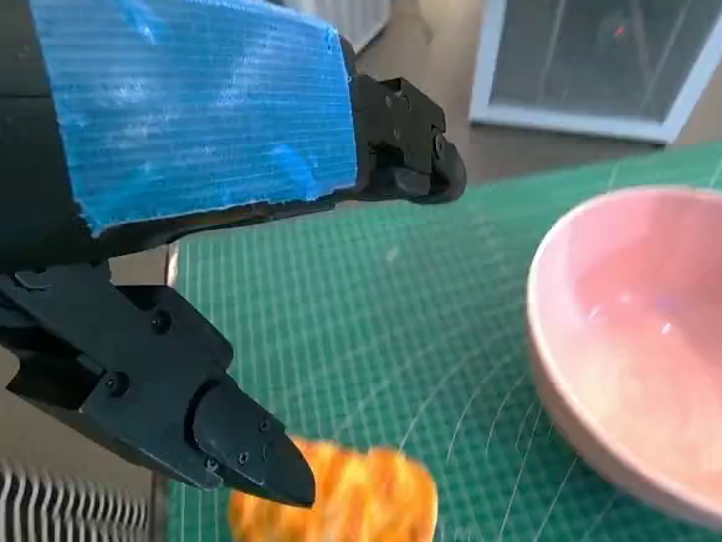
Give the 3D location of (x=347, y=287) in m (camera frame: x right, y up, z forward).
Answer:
(-0.011, -0.013, 0.387)

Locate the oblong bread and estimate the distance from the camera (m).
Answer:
[365, 507], 0.248 m

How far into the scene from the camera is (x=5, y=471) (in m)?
0.308

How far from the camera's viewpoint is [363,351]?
35.1cm

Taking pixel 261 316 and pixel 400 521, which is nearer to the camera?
pixel 400 521

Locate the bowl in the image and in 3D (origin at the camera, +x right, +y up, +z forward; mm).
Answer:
(655, 363), at (197, -62, 325)

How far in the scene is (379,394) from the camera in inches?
13.00

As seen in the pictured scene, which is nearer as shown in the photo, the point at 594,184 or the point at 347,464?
the point at 347,464

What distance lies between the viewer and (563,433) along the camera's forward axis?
0.263 meters

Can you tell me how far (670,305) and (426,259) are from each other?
0.579ft

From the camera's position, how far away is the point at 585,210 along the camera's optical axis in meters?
0.298

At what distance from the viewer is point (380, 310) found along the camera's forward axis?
37.2cm

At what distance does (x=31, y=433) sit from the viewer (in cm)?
32.3

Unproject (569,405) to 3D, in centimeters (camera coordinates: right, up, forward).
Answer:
(9.6, -6.2, 22.4)

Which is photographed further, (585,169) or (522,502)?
(585,169)

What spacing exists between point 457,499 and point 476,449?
0.032 metres

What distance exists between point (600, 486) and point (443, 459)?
0.092 m

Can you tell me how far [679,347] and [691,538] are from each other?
11.8 centimetres

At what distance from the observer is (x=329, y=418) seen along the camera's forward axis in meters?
0.321
